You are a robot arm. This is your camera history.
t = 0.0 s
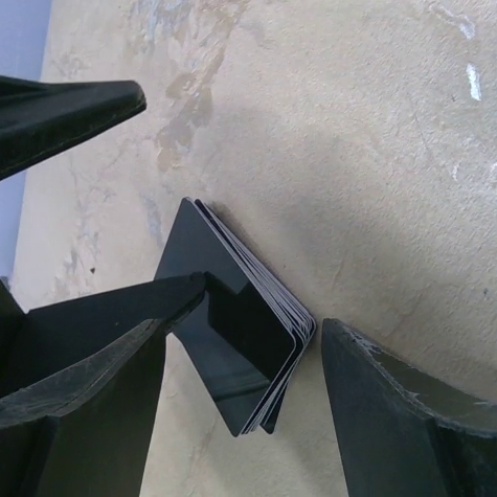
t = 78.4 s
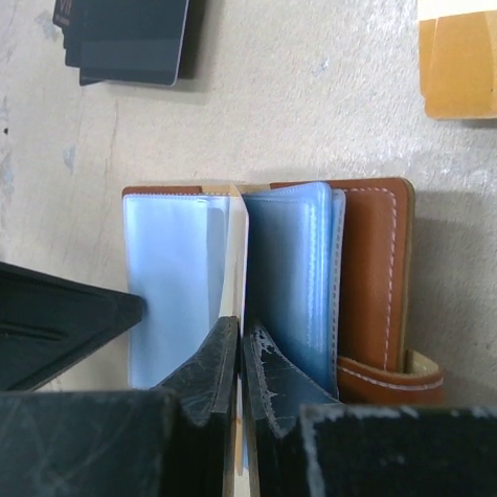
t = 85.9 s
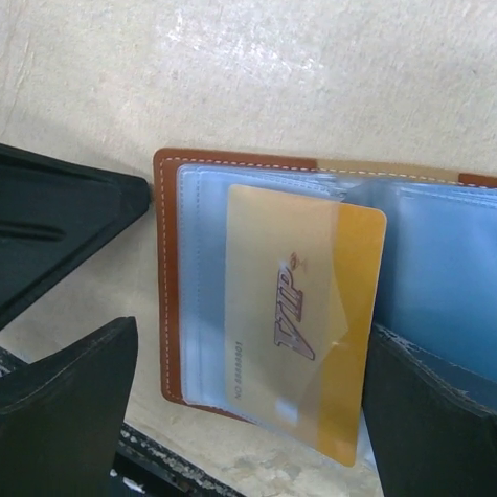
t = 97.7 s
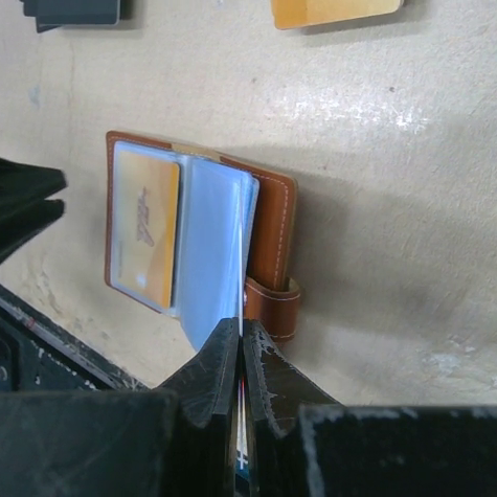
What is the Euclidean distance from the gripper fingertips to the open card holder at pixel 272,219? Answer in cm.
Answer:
5.5
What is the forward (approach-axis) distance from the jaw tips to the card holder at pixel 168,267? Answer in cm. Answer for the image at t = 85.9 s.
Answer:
3.1
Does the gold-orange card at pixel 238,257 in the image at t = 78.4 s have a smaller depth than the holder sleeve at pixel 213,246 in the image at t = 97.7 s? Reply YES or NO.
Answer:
YES
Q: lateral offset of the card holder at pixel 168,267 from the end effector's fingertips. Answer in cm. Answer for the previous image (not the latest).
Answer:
left by 2.8
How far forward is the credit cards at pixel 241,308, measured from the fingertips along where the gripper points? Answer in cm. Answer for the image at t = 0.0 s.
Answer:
1.9
